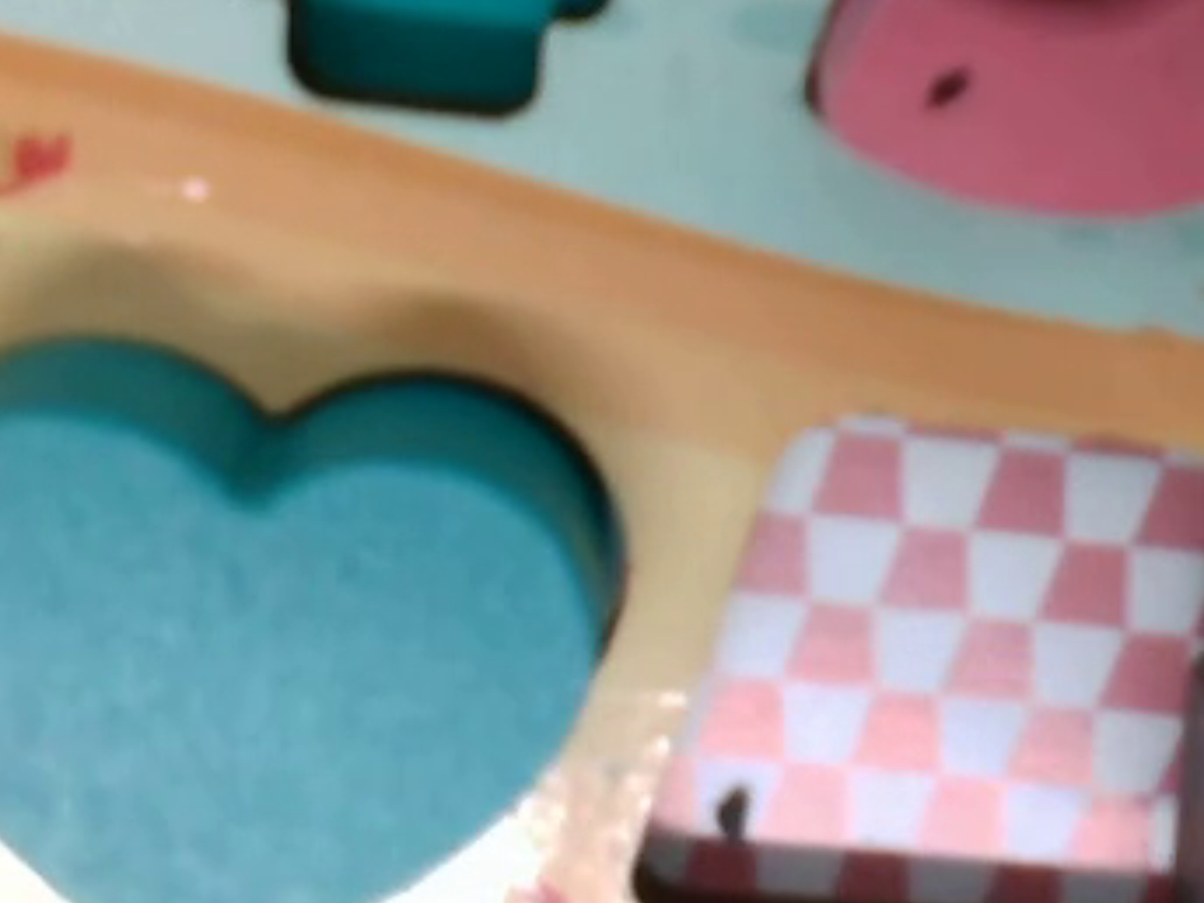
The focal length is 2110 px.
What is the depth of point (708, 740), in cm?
12.5
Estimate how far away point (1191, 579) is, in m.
0.122
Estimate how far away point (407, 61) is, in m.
0.107
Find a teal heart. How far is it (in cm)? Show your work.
Pixel: (222, 642)
Endpoints: (4, 363), (475, 833)
Size in the image = √((475 - 4)² + (833 - 363)²) = 665 px
Real size ≈ 3.5 cm
Distance = focal length · real size / size in the image = 2110 · 3.5 / 665 = 11.1 cm
